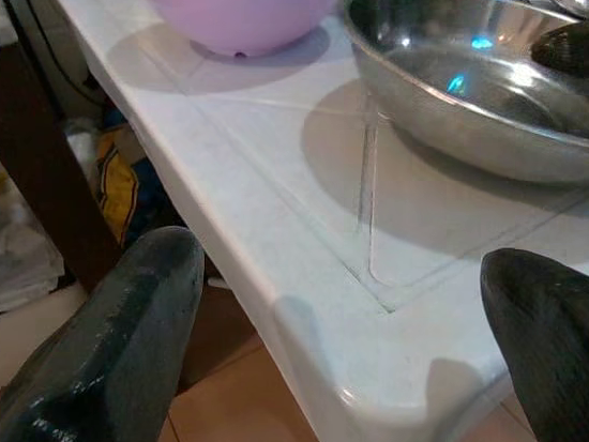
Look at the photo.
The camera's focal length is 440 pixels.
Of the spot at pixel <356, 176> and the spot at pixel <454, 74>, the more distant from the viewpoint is the spot at pixel <454, 74>.
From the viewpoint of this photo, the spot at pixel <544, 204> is 0.170m away.
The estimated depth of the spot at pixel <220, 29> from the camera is 0.261m.
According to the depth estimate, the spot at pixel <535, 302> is 0.077m from the camera.
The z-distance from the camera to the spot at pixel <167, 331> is 0.080m.
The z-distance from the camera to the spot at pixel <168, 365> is 0.083m.
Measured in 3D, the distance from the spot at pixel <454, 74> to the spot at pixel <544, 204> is 0.106m.
